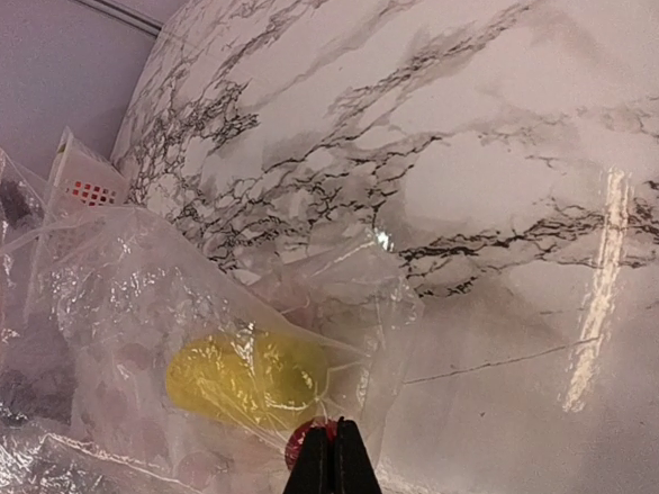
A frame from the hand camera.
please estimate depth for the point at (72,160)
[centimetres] 38.3 centimeters.
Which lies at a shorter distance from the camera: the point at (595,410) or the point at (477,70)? The point at (595,410).
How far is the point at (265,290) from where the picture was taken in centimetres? 21.1 centimeters.
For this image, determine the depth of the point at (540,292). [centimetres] 11.5 centimeters.
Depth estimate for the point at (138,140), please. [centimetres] 51.1 centimeters.
